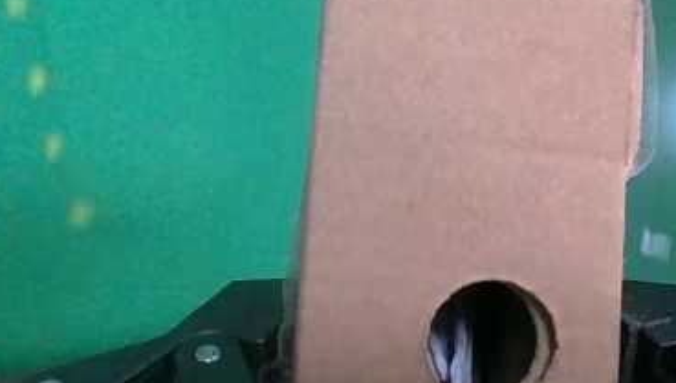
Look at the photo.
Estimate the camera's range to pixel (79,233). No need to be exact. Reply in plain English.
From the viewpoint of this photo, pixel (79,233) is 55 centimeters away.
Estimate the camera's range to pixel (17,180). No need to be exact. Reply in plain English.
From the viewpoint of this photo, pixel (17,180) is 55 centimeters away.
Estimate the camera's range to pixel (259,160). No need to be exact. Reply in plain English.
From the viewpoint of this photo, pixel (259,160) is 59 centimeters away.
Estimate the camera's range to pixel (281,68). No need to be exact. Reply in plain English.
From the viewpoint of this photo, pixel (281,68) is 60 centimeters away.
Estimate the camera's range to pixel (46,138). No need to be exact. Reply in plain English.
From the viewpoint of this photo, pixel (46,138) is 56 centimeters away.
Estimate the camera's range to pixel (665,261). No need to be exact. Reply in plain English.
From the viewpoint of this photo, pixel (665,261) is 62 centimeters away.
